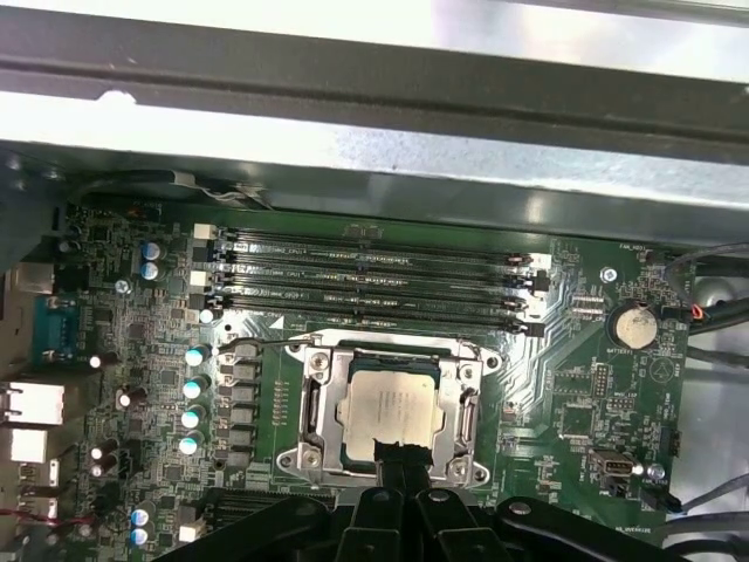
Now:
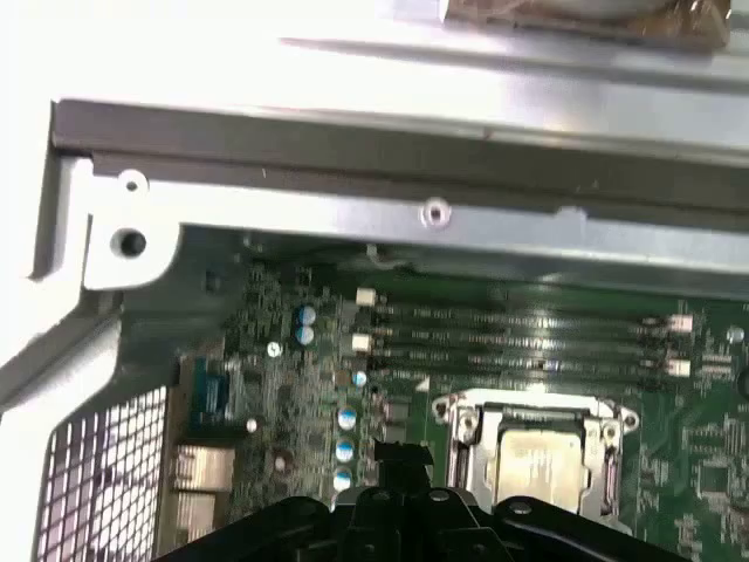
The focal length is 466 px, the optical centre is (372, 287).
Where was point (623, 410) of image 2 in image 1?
[483, 351]
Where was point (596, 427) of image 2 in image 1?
[452, 368]
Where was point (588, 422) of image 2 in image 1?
[443, 362]
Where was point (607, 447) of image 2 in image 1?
[464, 388]
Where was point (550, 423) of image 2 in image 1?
[405, 363]
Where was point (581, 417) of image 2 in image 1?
[437, 358]
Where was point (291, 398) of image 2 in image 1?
[143, 336]
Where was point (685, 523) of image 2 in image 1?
[545, 464]
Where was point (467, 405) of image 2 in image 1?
[322, 345]
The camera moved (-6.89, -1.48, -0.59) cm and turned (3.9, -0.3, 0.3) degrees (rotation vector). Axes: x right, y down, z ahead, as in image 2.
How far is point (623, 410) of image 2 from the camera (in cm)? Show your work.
Match in image 1: (483, 351)
Lens distortion: small
Corrected for the turn = (483, 351) rotated by (-3.9, 0.3, -0.3) degrees = (487, 383)
Disparity in x = 487 − 623 = -136 px
Pixels from centre = 487 − 372 = 115 px
Depth = (focal length × move right − pixels from centre × move ahead) ÷ disparity = (466 × (-6.89) − 115 × (-0.59)) ÷ (-136) = (-3210.74 − (-67.85)) ÷ (-136) = -3142.89 ÷ (-136) = 23.1 cm
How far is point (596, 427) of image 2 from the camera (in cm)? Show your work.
Match in image 1: (452, 368)
Lens distortion: small
Corrected for the turn = (452, 368) rotated by (-3.9, 0.3, -0.3) degrees = (456, 401)
Disparity in x = 456 − 596 = -140 px
Pixels from centre = 456 − 372 = 84 px
Depth = (focal length × move right − pixels from centre × move ahead) ÷ disparity = (466 × (-6.89) − 84 × (-0.59)) ÷ (-140) = (-3210.74 − (-49.56)) ÷ (-140) = -3161.18 ÷ (-140) = 22.6 cm
